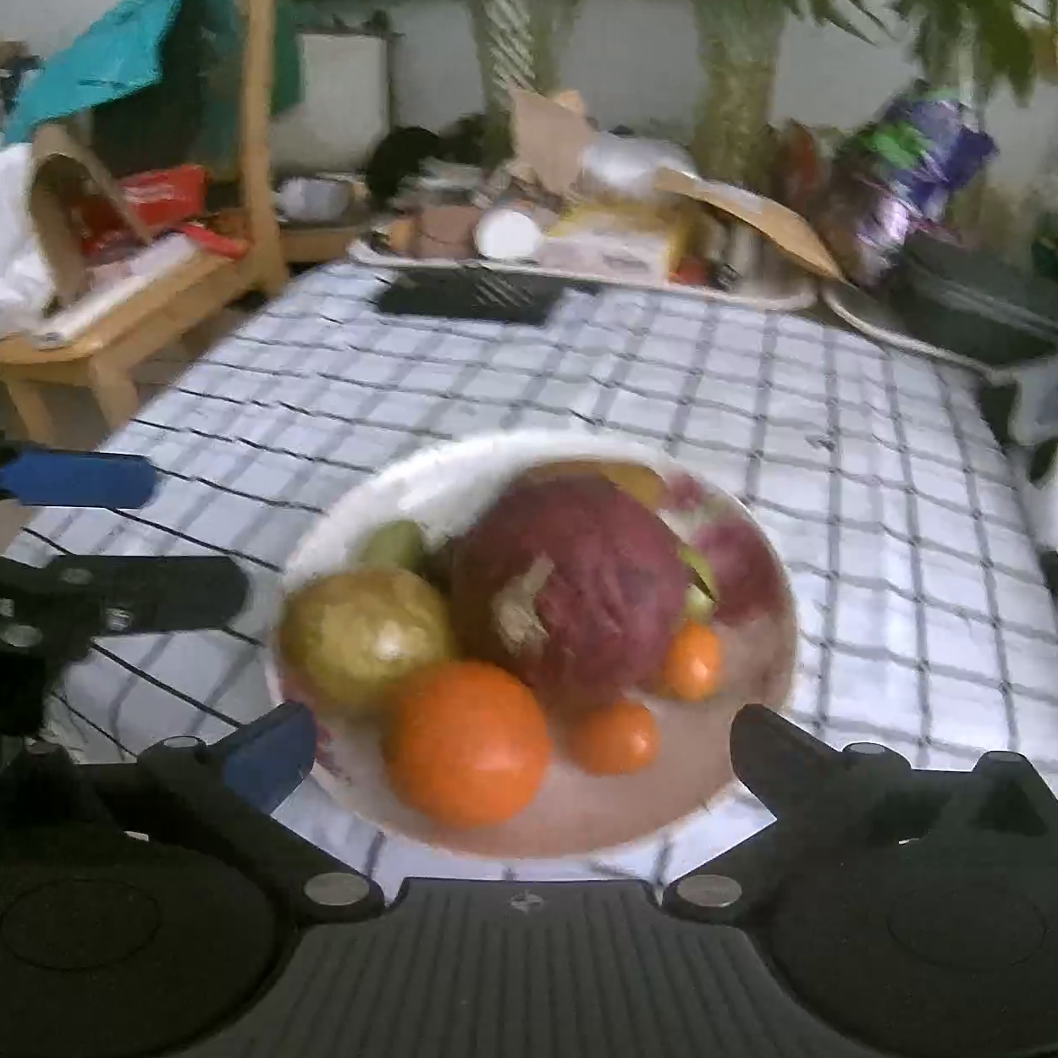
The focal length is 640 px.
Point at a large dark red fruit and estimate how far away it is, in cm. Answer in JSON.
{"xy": [568, 579], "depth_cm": 17.9}
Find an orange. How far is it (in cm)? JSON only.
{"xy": [470, 743], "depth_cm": 16.9}
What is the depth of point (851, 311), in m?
0.432
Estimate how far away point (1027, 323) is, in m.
0.332
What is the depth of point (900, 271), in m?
0.412
